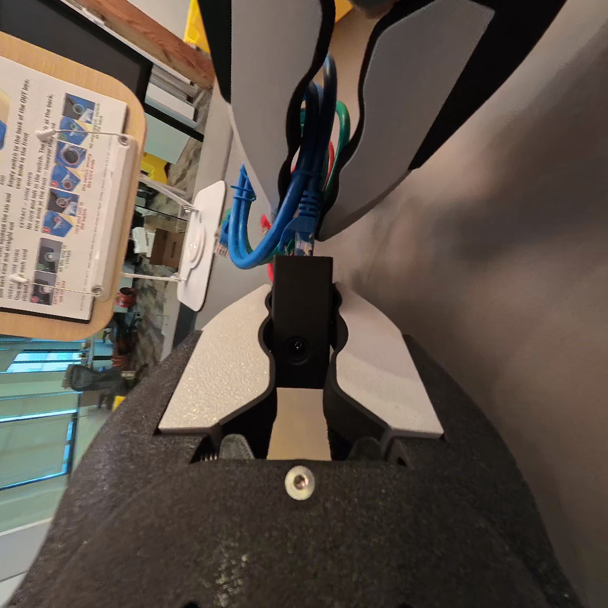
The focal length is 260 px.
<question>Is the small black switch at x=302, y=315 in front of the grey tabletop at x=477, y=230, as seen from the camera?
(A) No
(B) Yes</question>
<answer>B</answer>
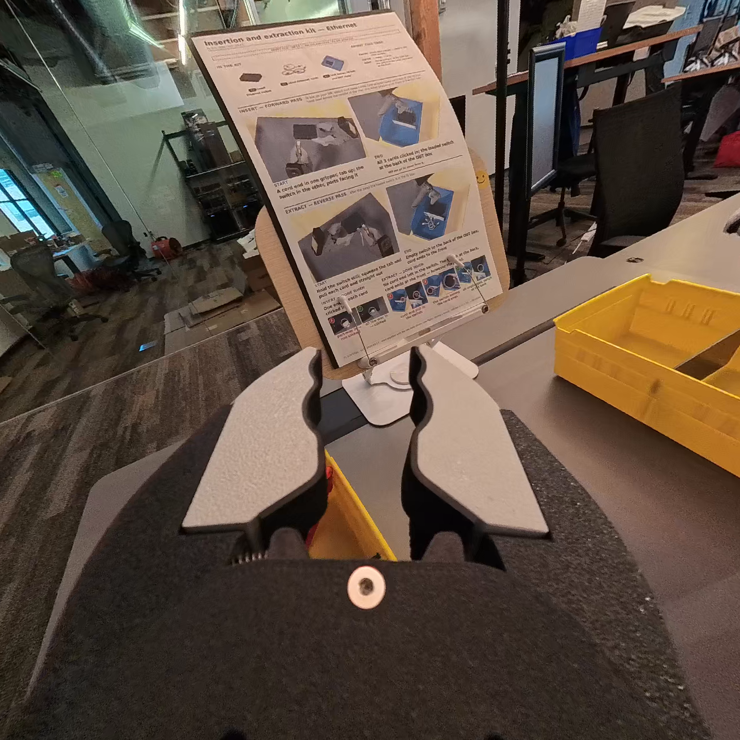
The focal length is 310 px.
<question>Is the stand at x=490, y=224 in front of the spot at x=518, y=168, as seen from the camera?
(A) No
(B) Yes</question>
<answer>B</answer>
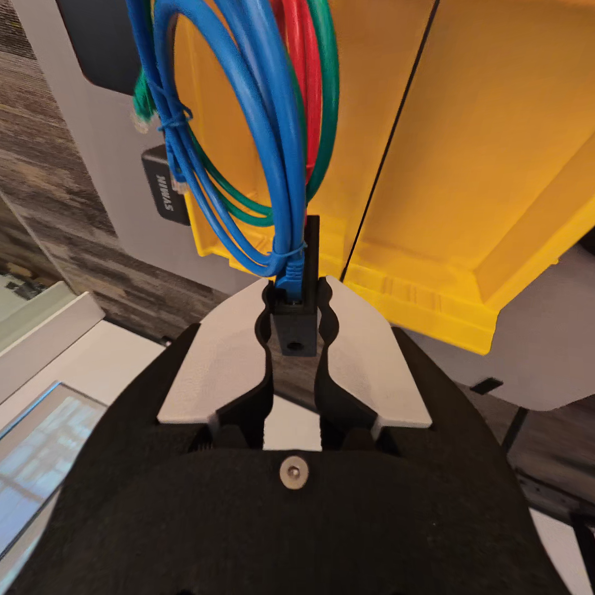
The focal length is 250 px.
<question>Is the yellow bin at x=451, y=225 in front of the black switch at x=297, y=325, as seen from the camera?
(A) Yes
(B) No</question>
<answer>B</answer>
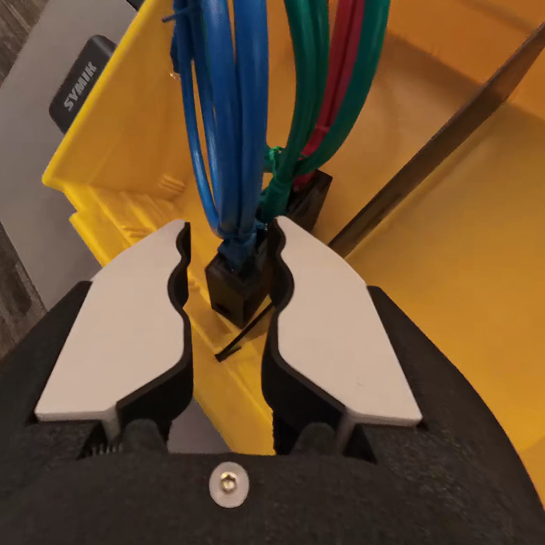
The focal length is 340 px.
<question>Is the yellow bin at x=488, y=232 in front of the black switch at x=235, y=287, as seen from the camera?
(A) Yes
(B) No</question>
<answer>B</answer>
